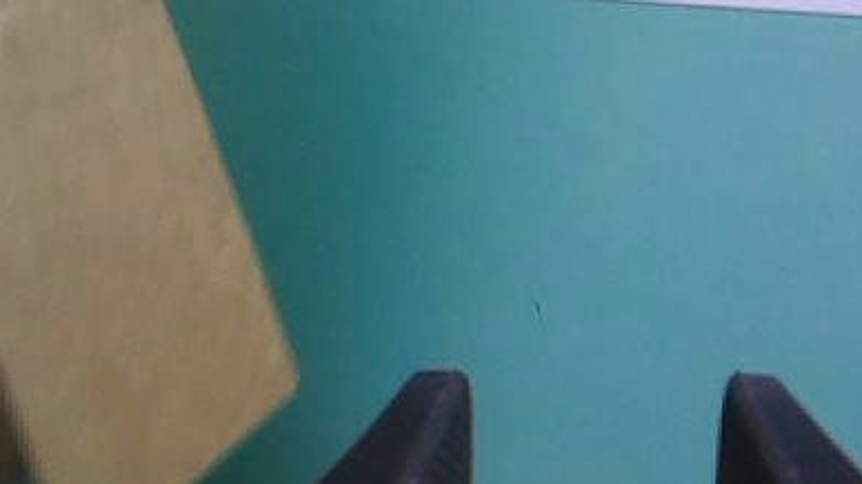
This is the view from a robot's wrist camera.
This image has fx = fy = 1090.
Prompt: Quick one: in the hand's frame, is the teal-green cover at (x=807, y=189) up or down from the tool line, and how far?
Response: Down: 4.7 inches

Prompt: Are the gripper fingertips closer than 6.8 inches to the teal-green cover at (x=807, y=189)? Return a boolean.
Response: False

